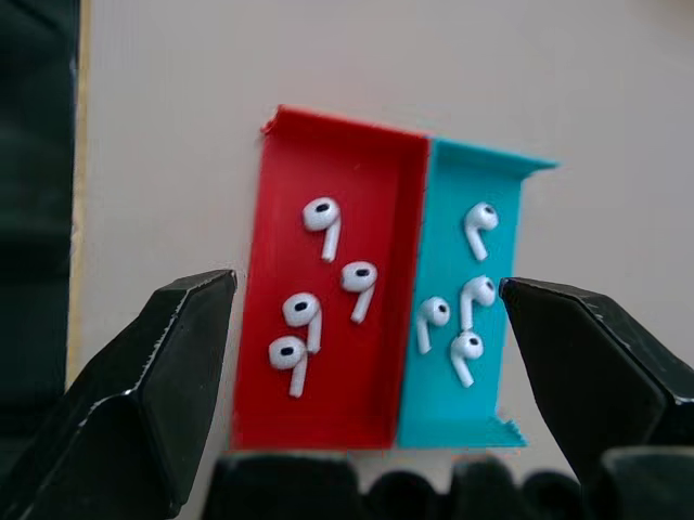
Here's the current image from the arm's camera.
depth reading for the surface at x=350, y=46:
222 millimeters
camera distance difference the earbuds at x=323, y=224 vs the surface at x=220, y=332:
115 millimeters
the surface at x=547, y=411 depth (from camera):
85 millimeters
which nearer the surface at x=395, y=174 or the surface at x=517, y=307:
the surface at x=517, y=307
